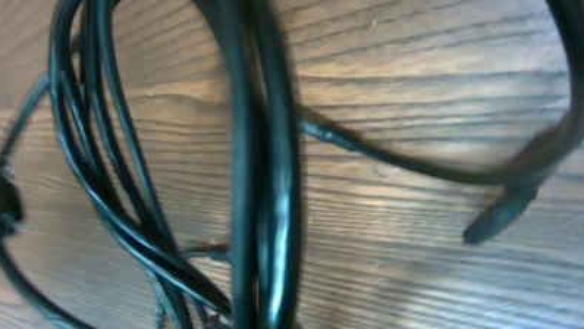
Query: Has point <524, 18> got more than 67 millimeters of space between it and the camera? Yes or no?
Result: yes
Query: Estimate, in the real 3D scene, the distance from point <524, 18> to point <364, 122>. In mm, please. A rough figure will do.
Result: 66
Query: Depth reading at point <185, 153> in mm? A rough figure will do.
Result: 254
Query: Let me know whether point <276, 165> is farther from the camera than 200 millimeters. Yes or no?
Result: no
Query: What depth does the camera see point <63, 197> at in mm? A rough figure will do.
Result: 333
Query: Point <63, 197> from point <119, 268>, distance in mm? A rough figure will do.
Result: 72
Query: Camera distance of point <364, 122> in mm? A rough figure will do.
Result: 192
